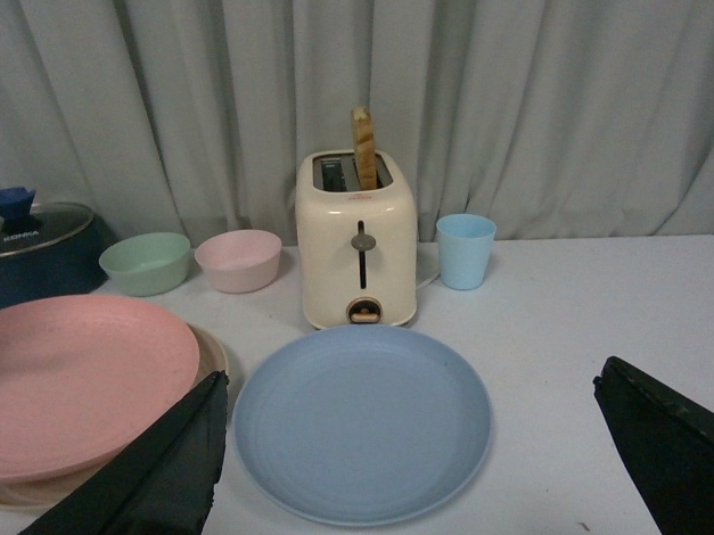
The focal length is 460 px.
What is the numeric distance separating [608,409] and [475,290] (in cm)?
51.8

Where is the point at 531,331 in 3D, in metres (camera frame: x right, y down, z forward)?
(0.204, 0.075, 0.529)

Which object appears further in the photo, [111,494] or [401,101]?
[401,101]

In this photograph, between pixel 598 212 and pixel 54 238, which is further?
pixel 598 212

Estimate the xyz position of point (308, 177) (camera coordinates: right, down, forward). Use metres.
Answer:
(-0.058, -0.107, 0.536)

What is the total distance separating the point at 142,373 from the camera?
473mm

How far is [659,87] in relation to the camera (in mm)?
592

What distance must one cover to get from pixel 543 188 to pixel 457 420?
422mm

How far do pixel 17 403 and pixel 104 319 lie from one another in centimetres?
11.5

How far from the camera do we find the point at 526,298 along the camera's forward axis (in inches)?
23.08

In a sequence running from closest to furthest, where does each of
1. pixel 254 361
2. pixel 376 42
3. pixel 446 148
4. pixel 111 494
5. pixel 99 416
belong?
pixel 111 494 < pixel 99 416 < pixel 254 361 < pixel 376 42 < pixel 446 148

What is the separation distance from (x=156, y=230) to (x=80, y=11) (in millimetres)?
295

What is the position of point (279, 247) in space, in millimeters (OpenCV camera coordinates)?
(-109, -28, 638)

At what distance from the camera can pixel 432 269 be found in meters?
0.649

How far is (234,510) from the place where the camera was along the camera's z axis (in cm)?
34.5

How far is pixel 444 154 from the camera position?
0.643 m

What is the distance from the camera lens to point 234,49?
552 millimetres

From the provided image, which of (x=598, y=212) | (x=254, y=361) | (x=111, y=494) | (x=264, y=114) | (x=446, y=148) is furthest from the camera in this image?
(x=598, y=212)

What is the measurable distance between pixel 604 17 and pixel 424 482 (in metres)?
0.568

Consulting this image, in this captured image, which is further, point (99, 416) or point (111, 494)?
point (99, 416)

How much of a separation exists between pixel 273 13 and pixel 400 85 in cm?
17.3

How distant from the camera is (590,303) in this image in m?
0.574

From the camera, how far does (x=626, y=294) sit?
58.9cm
